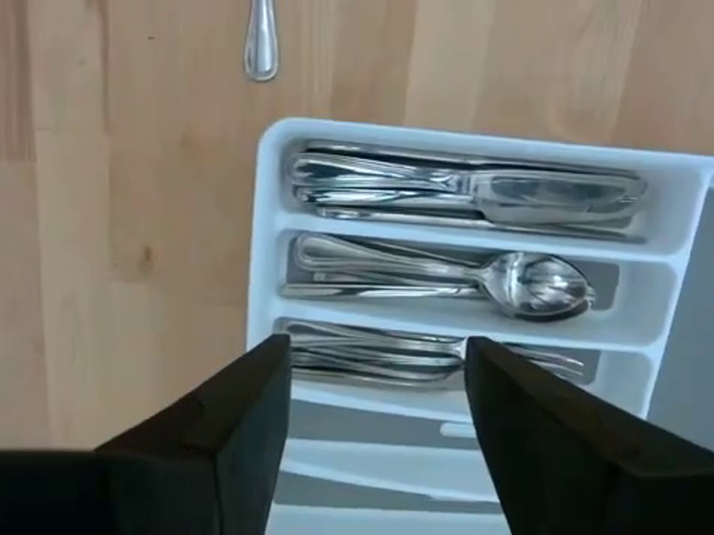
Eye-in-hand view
**In this picture, how far from the camera is the spot at pixel (653, 125)?
(A) 7 centimetres (B) 32 centimetres (C) 15 centimetres (D) 3 centimetres**
(B)

**what is distance between the spot at pixel (552, 40) and the spot at pixel (133, 436)
(A) 57 centimetres (B) 33 centimetres**
(B)

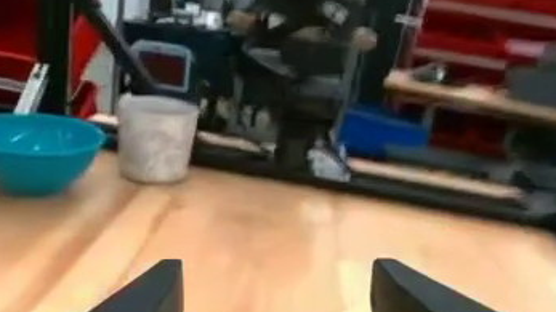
**In this picture, how far from the camera is the spot at pixel (382, 104)?
(A) 331 centimetres (B) 483 centimetres**
(A)

**what is distance between the spot at pixel (382, 104) and the spot at pixel (69, 303)
(A) 175 centimetres (B) 538 centimetres (C) 307 centimetres (D) 944 centimetres**
(C)

